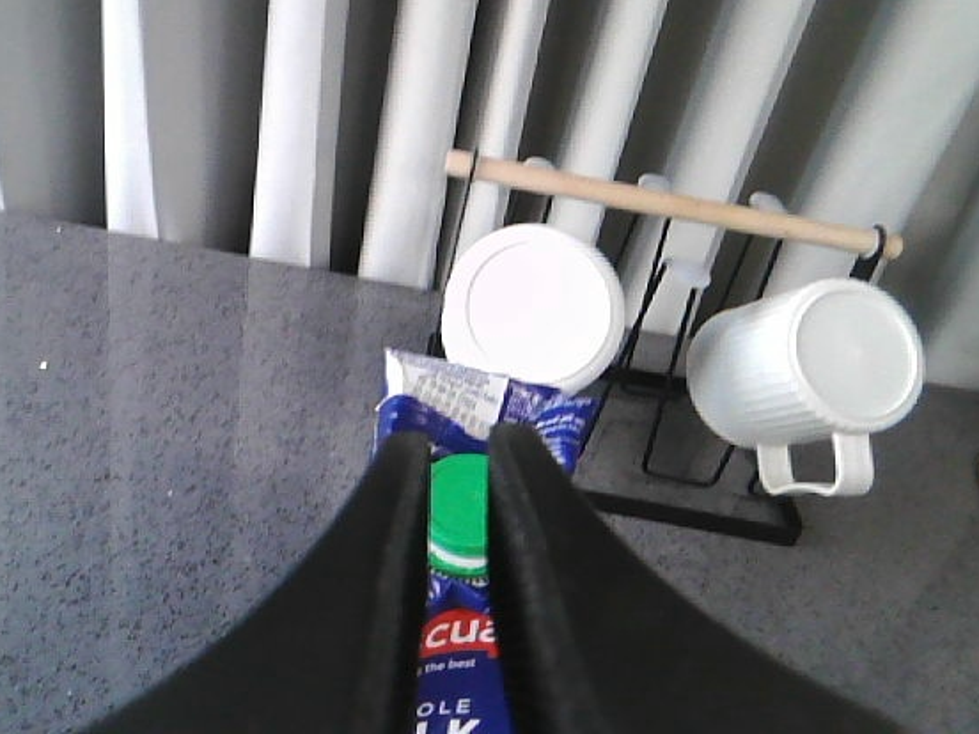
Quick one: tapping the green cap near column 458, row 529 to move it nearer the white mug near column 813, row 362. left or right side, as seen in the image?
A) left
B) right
A)
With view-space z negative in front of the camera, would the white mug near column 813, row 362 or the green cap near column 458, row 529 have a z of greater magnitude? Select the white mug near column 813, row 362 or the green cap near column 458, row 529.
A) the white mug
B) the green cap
A)
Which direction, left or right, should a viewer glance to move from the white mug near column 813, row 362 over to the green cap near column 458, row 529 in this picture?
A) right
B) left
B)
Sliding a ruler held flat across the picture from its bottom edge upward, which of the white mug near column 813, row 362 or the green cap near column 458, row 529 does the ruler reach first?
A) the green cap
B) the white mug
A)
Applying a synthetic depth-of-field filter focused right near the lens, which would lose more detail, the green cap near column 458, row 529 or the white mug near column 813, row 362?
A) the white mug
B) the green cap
A)
